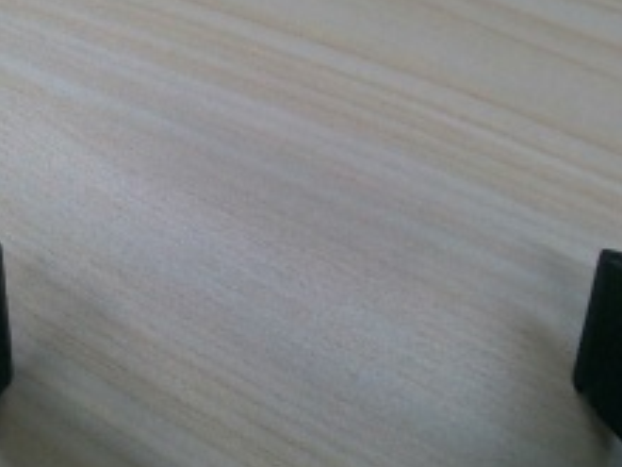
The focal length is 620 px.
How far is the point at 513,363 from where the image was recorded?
4.17 inches

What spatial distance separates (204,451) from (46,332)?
0.033 meters

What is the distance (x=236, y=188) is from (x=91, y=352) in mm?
39

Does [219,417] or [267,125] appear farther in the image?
[267,125]

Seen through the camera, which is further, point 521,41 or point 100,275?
point 521,41

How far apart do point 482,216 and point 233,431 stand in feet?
0.195

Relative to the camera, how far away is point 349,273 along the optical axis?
109 mm

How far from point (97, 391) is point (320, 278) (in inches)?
1.64

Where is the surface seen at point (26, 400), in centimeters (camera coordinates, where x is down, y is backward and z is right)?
(2.7, -9.3, -4.5)

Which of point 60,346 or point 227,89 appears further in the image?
point 227,89

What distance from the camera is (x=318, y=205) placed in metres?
0.115

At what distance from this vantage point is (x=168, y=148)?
4.59 inches

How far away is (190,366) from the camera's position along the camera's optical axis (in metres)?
0.099

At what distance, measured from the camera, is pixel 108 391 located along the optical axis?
9.5cm

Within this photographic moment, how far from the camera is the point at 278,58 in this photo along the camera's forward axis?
13.0cm

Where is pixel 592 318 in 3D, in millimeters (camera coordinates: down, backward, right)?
(11, -87, 37)

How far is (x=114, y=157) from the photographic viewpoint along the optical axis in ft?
0.375

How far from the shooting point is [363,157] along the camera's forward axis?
12.1cm

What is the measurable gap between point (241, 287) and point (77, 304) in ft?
0.092

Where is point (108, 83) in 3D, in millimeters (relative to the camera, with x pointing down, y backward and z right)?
(-31, -122, -42)

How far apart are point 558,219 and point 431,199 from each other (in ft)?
0.076
